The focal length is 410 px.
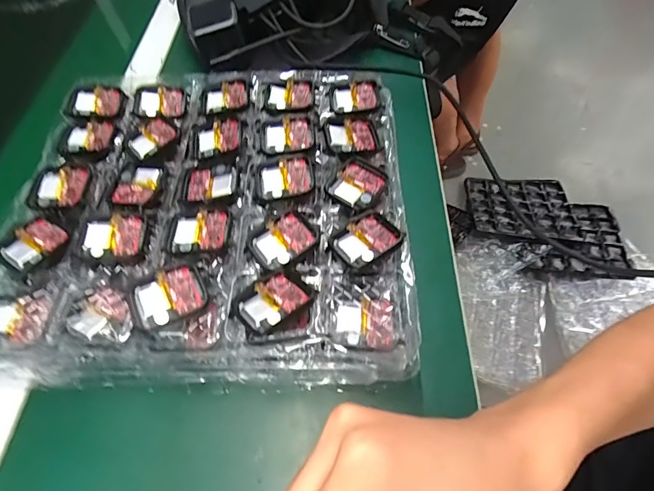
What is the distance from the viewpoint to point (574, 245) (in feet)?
3.46

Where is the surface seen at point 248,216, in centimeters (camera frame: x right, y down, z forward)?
(-5.7, -2.1, 29.2)

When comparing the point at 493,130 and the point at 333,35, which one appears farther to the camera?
the point at 493,130

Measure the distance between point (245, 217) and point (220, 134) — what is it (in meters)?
0.09

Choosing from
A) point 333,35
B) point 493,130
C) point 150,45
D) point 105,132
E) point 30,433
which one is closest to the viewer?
point 30,433

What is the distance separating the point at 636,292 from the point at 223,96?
1.07 m

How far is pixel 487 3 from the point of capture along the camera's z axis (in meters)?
0.78

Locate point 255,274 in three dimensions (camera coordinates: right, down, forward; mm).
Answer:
(-47, 19, 265)

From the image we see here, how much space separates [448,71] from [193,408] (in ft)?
3.25

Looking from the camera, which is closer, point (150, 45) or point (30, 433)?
point (30, 433)

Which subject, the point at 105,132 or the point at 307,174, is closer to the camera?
the point at 307,174

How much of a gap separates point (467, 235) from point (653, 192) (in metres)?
0.83

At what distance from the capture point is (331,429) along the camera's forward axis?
19.7 cm

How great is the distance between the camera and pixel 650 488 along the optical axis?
1.259ft

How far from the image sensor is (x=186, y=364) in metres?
0.25

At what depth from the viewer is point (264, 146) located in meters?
0.32

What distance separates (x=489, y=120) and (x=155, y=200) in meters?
1.31

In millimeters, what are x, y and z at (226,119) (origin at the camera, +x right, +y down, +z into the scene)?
(-83, -104, 336)

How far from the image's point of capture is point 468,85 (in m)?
1.11

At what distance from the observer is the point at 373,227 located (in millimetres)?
276

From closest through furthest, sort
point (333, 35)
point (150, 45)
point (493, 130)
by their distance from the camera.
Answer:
point (333, 35)
point (150, 45)
point (493, 130)

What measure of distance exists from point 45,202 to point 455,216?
1.03 m

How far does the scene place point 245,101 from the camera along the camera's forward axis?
1.140 ft
